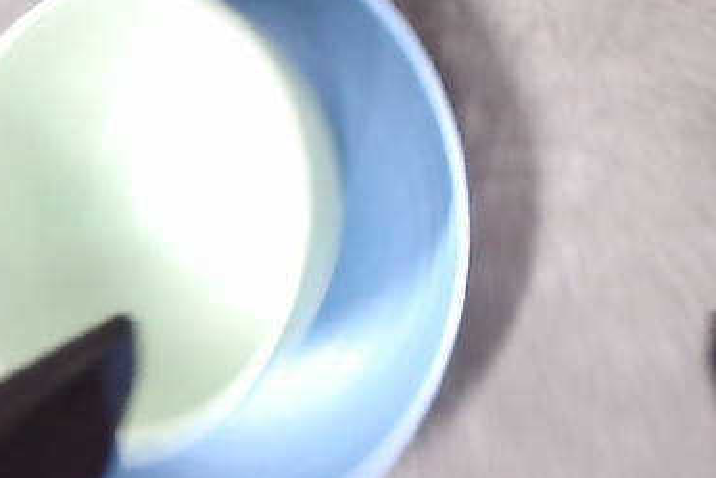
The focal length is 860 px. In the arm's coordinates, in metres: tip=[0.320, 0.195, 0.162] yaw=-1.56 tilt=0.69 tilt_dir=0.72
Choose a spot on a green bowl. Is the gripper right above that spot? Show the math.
Green bowl: at (137, 158)
Spot straight below the gripper: (650, 300)
Gap right in the image ≈ -0.168 m
Gap up in the image ≈ 0.044 m
Image right, in the arm's axes = (cos(yaw), sin(yaw)) = (cos(-1.56), sin(-1.56)) = (0.011, -1.000)
Image up, in the arm's axes = (-sin(yaw), cos(yaw)) = (1.000, 0.011)
Move = gap right * image right + gap up * image up = -0.168 * (0.011, -1.000) + 0.044 * (1.000, 0.011) = (0.042, 0.168) m
Target = tip + move = (0.320, 0.195) + (0.042, 0.168) = (0.362, 0.363) m
Length of the move = sqrt(0.042^2 + 0.168^2) = 0.173 m
Lined up (within 0.02 m)? 0.173 >= 0.02, so no
